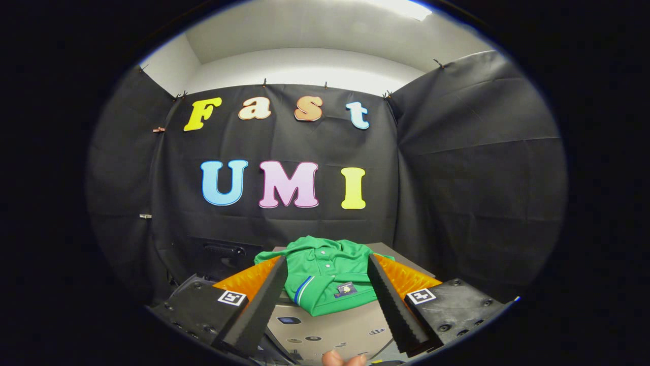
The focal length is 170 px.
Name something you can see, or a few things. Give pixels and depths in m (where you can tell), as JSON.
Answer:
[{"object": "green polo shirt", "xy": [325, 275], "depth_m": 0.295}, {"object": "washing machine", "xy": [334, 327]}]

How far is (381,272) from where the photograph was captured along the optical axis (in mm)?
104

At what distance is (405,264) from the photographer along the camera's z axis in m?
0.369

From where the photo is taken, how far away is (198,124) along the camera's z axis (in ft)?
2.695

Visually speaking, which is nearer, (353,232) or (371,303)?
(371,303)

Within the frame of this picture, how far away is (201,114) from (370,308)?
147.6 centimetres

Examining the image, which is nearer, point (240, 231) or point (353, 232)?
point (240, 231)

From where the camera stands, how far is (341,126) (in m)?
1.083

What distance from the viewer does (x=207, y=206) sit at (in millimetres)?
816

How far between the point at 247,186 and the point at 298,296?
840mm

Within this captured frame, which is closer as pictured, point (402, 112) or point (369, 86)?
point (402, 112)

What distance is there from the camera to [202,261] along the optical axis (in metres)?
0.462

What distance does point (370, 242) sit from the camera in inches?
40.70

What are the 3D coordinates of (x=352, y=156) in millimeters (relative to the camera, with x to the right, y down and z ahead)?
(154, -254, 1079)

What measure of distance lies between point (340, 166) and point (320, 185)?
0.190 metres

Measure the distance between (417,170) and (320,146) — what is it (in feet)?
2.092

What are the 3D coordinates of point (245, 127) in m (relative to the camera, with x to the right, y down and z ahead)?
(-0.548, -0.473, 0.923)

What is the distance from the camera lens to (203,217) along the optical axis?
2.621 feet
